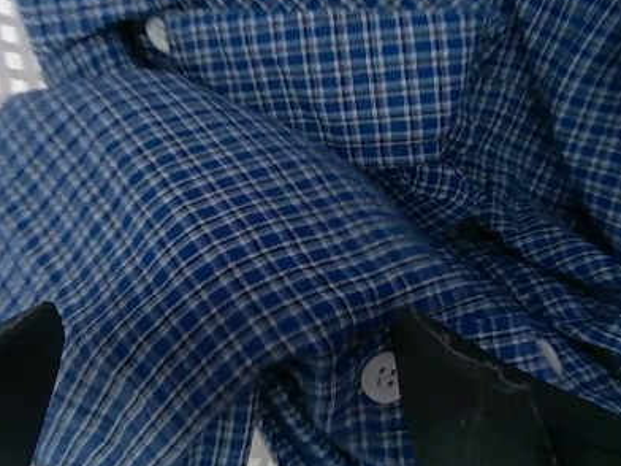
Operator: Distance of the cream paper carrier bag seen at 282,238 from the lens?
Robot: No cream paper carrier bag in this image.
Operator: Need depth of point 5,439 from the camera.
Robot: About 11.0 cm.
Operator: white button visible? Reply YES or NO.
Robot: YES.
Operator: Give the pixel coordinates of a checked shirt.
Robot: 220,227
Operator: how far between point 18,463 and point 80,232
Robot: About 6.8 cm.
